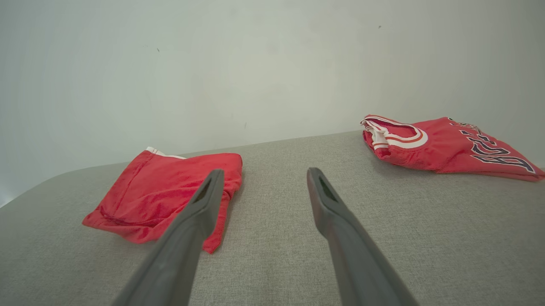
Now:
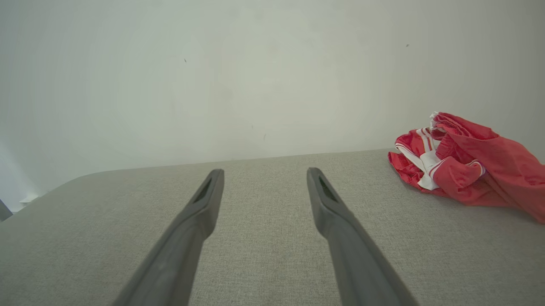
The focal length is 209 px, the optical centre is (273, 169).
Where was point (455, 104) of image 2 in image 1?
[428, 84]
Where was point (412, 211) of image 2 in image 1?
[383, 182]
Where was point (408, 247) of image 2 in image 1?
[377, 214]
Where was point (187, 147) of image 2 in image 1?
[166, 140]
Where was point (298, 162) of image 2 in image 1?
[277, 146]
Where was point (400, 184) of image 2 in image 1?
[373, 159]
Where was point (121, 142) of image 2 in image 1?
[98, 139]
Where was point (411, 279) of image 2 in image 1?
[379, 243]
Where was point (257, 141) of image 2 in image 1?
[238, 130]
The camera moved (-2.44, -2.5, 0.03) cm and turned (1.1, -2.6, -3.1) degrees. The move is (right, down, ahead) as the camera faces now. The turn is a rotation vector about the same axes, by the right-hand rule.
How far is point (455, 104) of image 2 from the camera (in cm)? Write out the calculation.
Same point in image 1: (428, 84)
Lens distortion: small
With the camera's turn undone = (428, 84) rotated by (-1.1, 2.6, 3.1) degrees = (446, 95)
Parallax in x = 446 - 455 = -9 px, too small to triangulate
Depth by eye: about 53.4 cm
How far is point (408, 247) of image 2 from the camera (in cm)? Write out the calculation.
Same point in image 1: (377, 214)
Lens distortion: small
With the camera's turn undone = (377, 214) rotated by (-1.1, 2.6, 3.1) degrees = (387, 225)
Parallax in y = 225 - 247 = -22 px
Pixels from centre = 225 - 169 = 56 px
Depth = (focal length * move down - pixels from centre * move ahead) / parallax = (209 * (-2.5) - 56 * 0.03) / (-22) = (-522.5 - 1.68) / (-22) = -524.18 / (-22) = 23.8 cm
